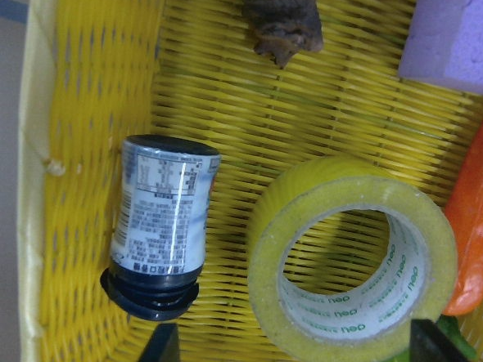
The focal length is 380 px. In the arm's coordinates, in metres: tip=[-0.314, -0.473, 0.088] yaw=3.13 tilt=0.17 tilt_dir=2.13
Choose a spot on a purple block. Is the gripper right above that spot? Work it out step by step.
Purple block: at (474, 37)
Spot straight below the gripper: (281, 289)
Gap right in the image ~ 0.085 m
Gap up in the image ~ 0.120 m
Image right, in the arm's axes = (cos(yaw), sin(yaw)) = (cos(3.13), sin(3.13)) = (-1.000, 0.012)
Image up, in the arm's axes = (-sin(yaw), cos(yaw)) = (-0.012, -1.000)
Move = gap right * image right + gap up * image up = 0.085 * (-1.000, 0.012) + 0.120 * (-0.012, -1.000) = (-0.086, -0.119) m
Target = tip + move = (-0.314, -0.473) + (-0.086, -0.119) = (-0.400, -0.592) m
Length of the move = sqrt((-0.086)**2 + (-0.119)**2) = 0.147 m
Lined up (within 0.02 m)? 0.147 >= 0.02, so no
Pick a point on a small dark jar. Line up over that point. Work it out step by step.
Small dark jar: at (164, 216)
Spot straight below the gripper: (281, 289)
Gap right in the image ~ -0.055 m
Gap up in the image ~ 0.042 m
Image right, in the arm's axes = (cos(yaw), sin(yaw)) = (cos(3.13), sin(3.13)) = (-1.000, 0.012)
Image up, in the arm's axes = (-sin(yaw), cos(yaw)) = (-0.012, -1.000)
Move = gap right * image right + gap up * image up = -0.055 * (-1.000, 0.012) + 0.042 * (-0.012, -1.000) = (0.054, -0.043) m
Target = tip + move = (-0.314, -0.473) + (0.054, -0.043) = (-0.260, -0.516) m
Length of the move = sqrt(0.054**2 + (-0.043)**2) = 0.069 m
Lined up already (within 0.02 m)? 0.069 >= 0.02, so no
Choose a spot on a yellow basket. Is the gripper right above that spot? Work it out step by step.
Yellow basket: at (82, 118)
Spot straight below the gripper: (281, 289)
Gap right in the image ~ -0.088 m
Gap up in the image ~ 0.089 m
Image right, in the arm's axes = (cos(yaw), sin(yaw)) = (cos(3.13), sin(3.13)) = (-1.000, 0.012)
Image up, in the arm's axes = (-sin(yaw), cos(yaw)) = (-0.012, -1.000)
Move = gap right * image right + gap up * image up = -0.088 * (-1.000, 0.012) + 0.089 * (-0.012, -1.000) = (0.087, -0.090) m
Target = tip + move = (-0.314, -0.473) + (0.087, -0.090) = (-0.227, -0.563) m
Length of the move = sqrt(0.087**2 + (-0.090)**2) = 0.125 m
Lined up (within 0.02 m)? 0.125 >= 0.02, so no
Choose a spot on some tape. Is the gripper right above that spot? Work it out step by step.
Tape: at (344, 181)
Spot straight below the gripper: (281, 289)
Gap right in the image ~ 0.029 m
Gap up in the image ~ 0.056 m
Image right, in the arm's axes = (cos(yaw), sin(yaw)) = (cos(3.13), sin(3.13)) = (-1.000, 0.012)
Image up, in the arm's axes = (-sin(yaw), cos(yaw)) = (-0.012, -1.000)
Move = gap right * image right + gap up * image up = 0.029 * (-1.000, 0.012) + 0.056 * (-0.012, -1.000) = (-0.030, -0.056) m
Target = tip + move = (-0.314, -0.473) + (-0.030, -0.056) = (-0.344, -0.529) m
Length of the move = sqrt((-0.030)**2 + (-0.056)**2) = 0.064 m
Lined up (within 0.02 m)? 0.064 >= 0.02, so no
